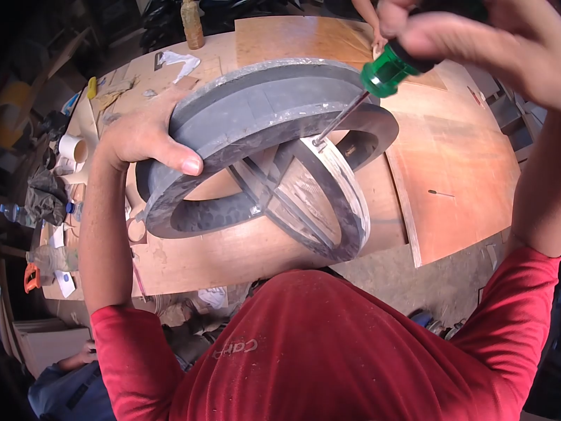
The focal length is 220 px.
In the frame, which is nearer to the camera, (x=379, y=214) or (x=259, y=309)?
(x=259, y=309)

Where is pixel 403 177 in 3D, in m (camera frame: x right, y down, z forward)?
(0.429, -0.120, 0.662)

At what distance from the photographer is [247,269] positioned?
62.5cm

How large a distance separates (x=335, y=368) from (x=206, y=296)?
1365 millimetres

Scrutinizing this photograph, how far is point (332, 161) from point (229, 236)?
0.481 m

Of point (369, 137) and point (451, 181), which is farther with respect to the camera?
point (451, 181)

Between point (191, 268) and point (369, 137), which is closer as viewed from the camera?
point (369, 137)

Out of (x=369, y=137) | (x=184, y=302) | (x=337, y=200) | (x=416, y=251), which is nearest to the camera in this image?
(x=337, y=200)

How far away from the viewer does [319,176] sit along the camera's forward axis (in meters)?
0.246

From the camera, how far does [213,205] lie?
55.2cm

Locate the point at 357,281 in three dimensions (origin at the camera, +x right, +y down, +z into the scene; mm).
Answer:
(548, 509, 1418)

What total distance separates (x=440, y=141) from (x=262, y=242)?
84.2 cm

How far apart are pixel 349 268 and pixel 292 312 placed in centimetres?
127.0

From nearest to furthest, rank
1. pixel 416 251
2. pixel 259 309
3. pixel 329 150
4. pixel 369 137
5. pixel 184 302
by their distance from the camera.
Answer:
1. pixel 329 150
2. pixel 259 309
3. pixel 369 137
4. pixel 416 251
5. pixel 184 302

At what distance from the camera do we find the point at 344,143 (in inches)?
19.58

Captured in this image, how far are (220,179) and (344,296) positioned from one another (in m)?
0.539

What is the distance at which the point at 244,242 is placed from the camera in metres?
0.642

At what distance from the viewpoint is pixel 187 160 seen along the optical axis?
170 mm

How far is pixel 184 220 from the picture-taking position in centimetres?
43.6

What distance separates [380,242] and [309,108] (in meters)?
0.612

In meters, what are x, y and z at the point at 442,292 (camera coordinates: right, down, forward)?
(1.402, 0.714, 1.393)

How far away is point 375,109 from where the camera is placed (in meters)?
0.206

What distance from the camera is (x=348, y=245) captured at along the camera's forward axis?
33.0 centimetres
